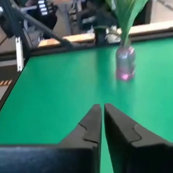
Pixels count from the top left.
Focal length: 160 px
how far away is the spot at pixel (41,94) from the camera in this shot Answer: 54.4 centimeters
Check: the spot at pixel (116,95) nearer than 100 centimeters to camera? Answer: Yes
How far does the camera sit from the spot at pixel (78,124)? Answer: 7.3 centimeters
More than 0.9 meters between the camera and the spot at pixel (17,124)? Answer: No
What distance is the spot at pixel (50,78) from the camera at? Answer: 60.5 centimeters
